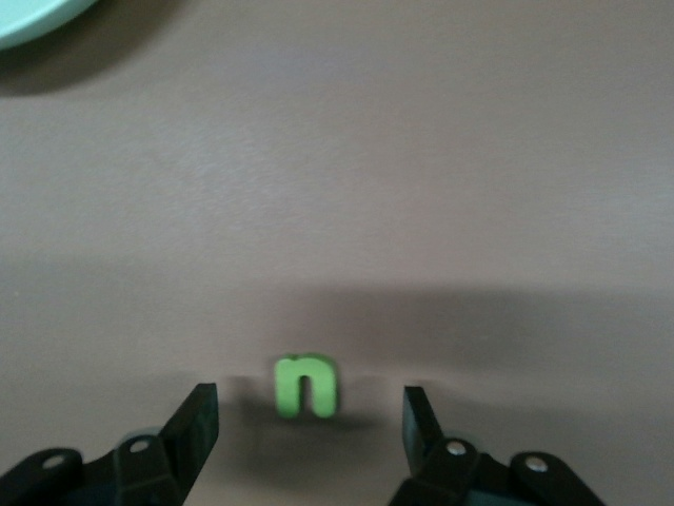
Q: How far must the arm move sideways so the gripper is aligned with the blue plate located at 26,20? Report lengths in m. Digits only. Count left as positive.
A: 0.102
